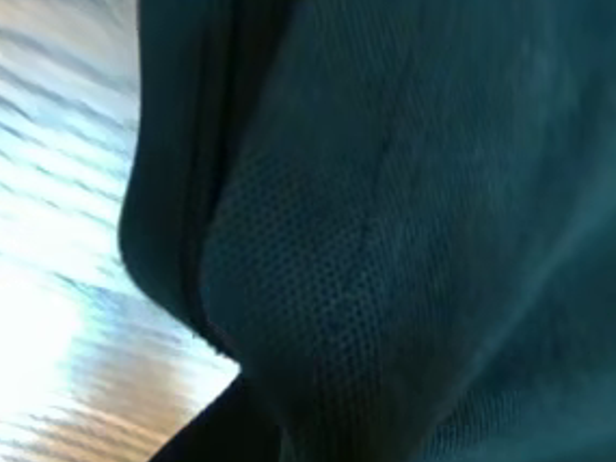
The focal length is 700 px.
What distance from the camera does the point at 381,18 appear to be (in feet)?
0.507

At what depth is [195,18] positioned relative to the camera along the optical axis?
0.163 m

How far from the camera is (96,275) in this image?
0.198 metres

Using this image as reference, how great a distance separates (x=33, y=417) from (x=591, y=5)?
0.641ft

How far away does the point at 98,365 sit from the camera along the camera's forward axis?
21.2 centimetres

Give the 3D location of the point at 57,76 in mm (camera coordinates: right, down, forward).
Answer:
(-61, -38, 174)

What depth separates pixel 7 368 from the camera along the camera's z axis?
209 mm

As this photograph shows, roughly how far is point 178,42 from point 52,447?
5.44 inches

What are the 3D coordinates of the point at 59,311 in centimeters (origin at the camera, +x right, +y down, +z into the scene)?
(-7.2, 2.3, 20.2)

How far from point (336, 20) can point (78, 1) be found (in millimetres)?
62

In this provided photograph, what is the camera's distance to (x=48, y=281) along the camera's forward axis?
0.649 feet

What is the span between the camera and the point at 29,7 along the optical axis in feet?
0.545

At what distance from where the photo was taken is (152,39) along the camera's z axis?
0.552 feet

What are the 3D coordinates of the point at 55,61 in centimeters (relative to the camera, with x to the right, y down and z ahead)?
(-6.1, -4.1, 17.2)

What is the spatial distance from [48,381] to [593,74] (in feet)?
0.572

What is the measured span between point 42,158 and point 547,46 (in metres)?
0.127

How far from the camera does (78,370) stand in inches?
8.32
